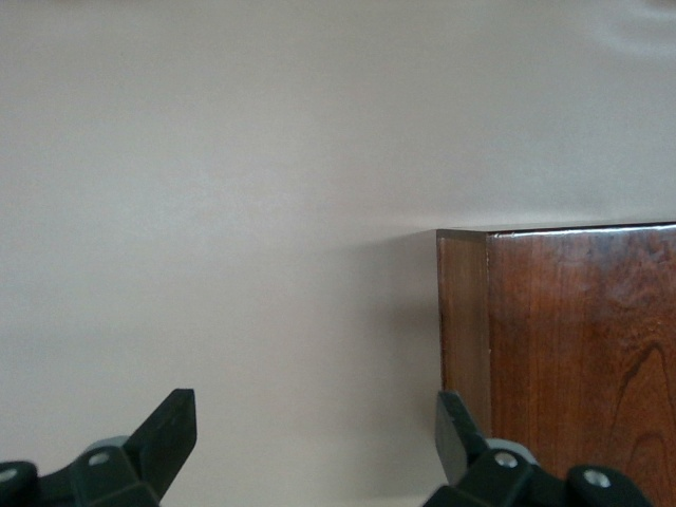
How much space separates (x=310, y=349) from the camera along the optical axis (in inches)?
23.95

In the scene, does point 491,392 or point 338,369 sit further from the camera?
point 338,369

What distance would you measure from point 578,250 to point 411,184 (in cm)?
25.9

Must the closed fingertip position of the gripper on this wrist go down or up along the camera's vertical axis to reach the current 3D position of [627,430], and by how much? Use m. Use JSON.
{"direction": "down", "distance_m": 0.106}

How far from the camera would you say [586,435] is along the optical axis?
0.396m

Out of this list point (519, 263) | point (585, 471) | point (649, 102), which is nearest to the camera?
point (585, 471)

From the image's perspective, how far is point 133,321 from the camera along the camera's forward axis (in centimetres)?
60.6

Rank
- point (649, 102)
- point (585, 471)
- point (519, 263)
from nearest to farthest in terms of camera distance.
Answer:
point (585, 471)
point (519, 263)
point (649, 102)

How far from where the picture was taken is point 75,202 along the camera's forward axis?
593 millimetres

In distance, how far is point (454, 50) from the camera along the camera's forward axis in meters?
0.572

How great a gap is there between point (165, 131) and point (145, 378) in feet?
1.204

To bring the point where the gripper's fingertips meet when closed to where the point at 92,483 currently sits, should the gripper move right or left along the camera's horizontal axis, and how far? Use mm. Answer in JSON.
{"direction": "left", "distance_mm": 51}

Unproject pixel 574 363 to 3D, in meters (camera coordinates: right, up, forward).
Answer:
(0.223, -0.102, 0.390)

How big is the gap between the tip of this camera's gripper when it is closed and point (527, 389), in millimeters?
304

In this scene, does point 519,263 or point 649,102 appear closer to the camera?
point 519,263

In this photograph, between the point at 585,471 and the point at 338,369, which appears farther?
the point at 338,369

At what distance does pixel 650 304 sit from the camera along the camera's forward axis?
385 mm

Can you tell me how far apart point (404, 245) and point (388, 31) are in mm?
302

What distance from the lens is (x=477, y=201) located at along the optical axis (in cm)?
58.9

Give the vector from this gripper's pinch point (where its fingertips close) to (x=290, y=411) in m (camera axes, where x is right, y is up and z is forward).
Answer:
(-0.066, -0.169, 0.452)

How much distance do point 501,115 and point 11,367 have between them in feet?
2.671

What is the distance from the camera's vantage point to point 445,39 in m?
0.571

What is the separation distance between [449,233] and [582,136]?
0.259m

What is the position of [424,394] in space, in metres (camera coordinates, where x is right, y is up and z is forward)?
(0.124, -0.205, 0.613)

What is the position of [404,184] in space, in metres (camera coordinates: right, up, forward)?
(0.090, 0.106, 0.588)

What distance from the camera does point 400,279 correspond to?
1.966 ft

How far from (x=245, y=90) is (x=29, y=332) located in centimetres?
48.3
